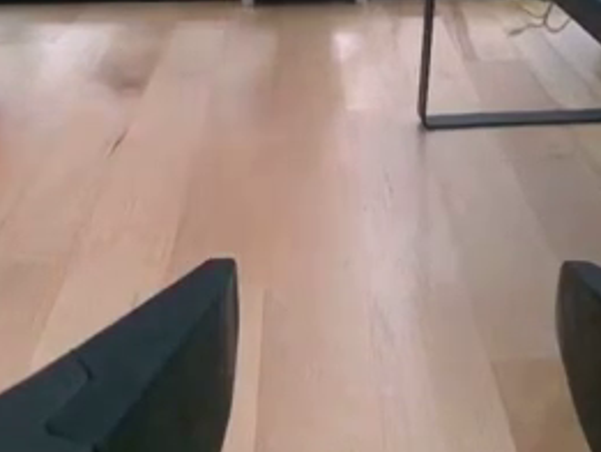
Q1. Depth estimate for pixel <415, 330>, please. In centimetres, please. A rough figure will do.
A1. 34 cm

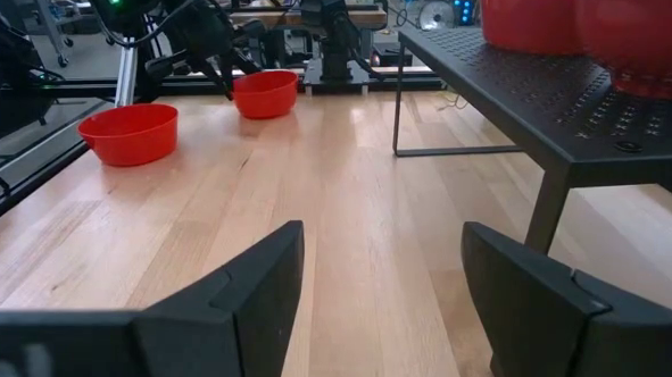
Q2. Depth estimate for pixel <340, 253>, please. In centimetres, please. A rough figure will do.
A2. 34 cm

